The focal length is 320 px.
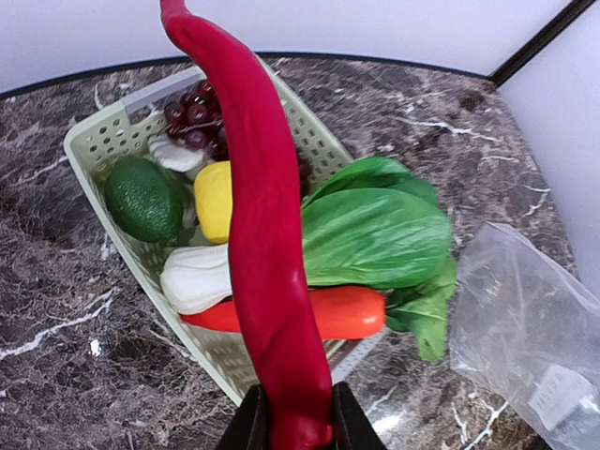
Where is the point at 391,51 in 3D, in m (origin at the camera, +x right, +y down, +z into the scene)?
(0.183, -0.322, 0.514)

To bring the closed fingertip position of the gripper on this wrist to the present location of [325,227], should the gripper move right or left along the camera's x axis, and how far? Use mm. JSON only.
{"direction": "right", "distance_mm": 22}

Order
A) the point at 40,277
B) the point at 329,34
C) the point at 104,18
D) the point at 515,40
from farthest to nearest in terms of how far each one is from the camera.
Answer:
1. the point at 515,40
2. the point at 329,34
3. the point at 104,18
4. the point at 40,277

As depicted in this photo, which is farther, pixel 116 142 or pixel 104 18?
pixel 104 18

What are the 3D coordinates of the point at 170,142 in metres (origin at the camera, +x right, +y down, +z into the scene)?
(-0.116, -0.079, 0.285)

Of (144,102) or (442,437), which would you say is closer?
(144,102)

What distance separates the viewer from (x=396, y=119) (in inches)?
17.82

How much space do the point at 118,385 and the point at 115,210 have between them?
0.161 metres

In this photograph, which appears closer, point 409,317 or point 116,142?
point 409,317

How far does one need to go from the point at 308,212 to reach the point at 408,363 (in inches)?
8.96

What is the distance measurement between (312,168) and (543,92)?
2.273ft

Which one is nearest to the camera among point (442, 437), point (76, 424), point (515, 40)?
point (76, 424)

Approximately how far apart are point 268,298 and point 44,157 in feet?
1.147

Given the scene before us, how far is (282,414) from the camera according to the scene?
8.0 cm

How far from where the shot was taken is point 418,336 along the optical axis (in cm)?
21.9

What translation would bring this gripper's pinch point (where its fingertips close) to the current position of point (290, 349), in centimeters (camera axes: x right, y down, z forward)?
(-0.3, -2.0, -0.8)

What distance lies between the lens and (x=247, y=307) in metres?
0.090

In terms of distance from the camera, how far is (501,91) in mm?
676

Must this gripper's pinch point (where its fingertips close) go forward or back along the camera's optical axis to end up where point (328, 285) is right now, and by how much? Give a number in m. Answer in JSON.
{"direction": "forward", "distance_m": 0.152}

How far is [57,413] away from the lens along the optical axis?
0.693 ft

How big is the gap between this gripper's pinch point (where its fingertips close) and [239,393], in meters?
0.149

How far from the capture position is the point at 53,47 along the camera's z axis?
0.287 m

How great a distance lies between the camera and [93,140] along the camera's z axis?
0.241 metres

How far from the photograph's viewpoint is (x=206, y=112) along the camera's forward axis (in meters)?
0.267

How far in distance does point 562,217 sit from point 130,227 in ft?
2.828

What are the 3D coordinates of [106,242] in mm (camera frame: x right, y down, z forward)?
(-183, 16, 281)

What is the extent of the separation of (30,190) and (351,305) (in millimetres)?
343
